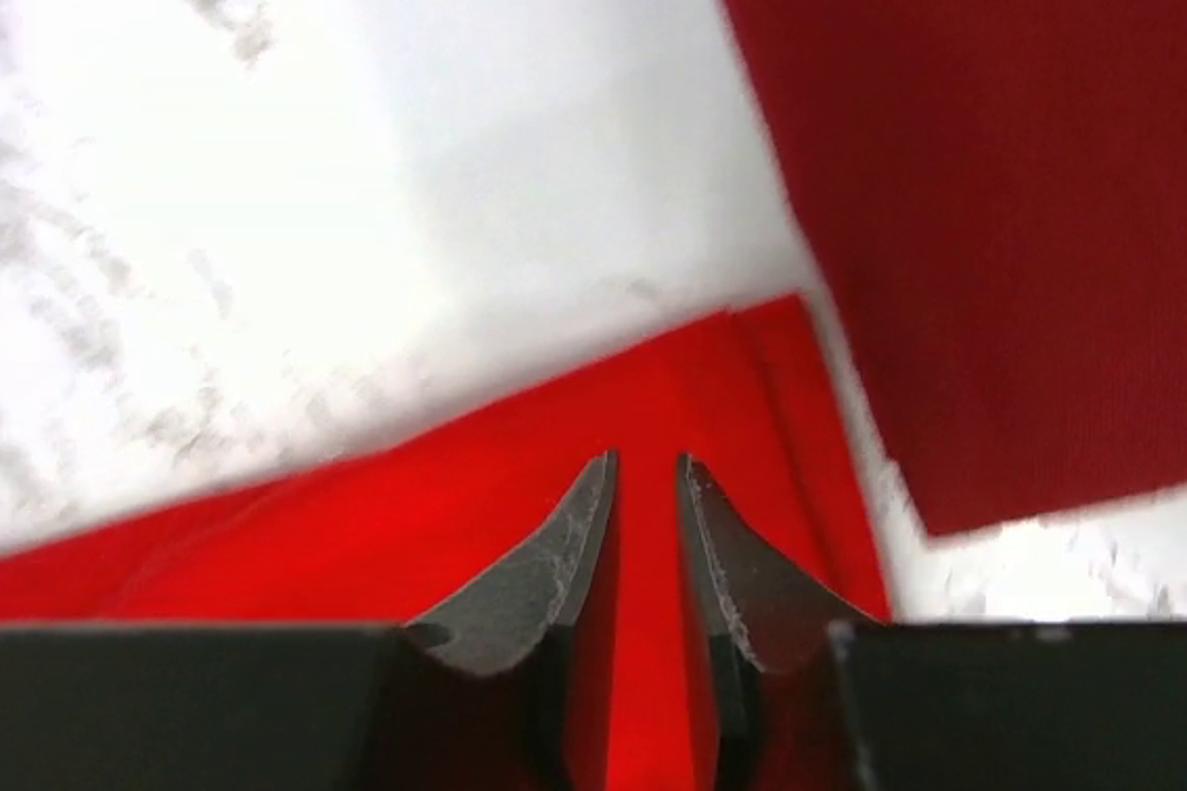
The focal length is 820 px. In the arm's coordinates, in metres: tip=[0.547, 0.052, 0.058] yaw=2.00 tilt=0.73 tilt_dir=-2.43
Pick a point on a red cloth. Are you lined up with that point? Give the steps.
Red cloth: at (1043, 78)
Where the gripper would land if lowered vertically: (683, 432)
Offset right in the image ≈ 0.060 m
Offset up in the image ≈ 0.065 m
Image right, in the arm's axes = (cos(yaw), sin(yaw)) = (cos(2.00), sin(2.00)) = (-0.416, 0.909)
Image up, in the arm's axes = (-sin(yaw), cos(yaw)) = (-0.909, -0.416)
Move = offset right × image right + offset up × image up = 0.060 × (-0.416, 0.909) + 0.065 × (-0.909, -0.416) = (-0.084, 0.028) m
New position = tip + move = (0.547, 0.052) + (-0.084, 0.028) = (0.463, 0.080) m
Distance to move = √((-0.084)² + 0.028²) = 0.089 m
Lined up (within 0.02 m)? 0.089 ≥ 0.02, so no
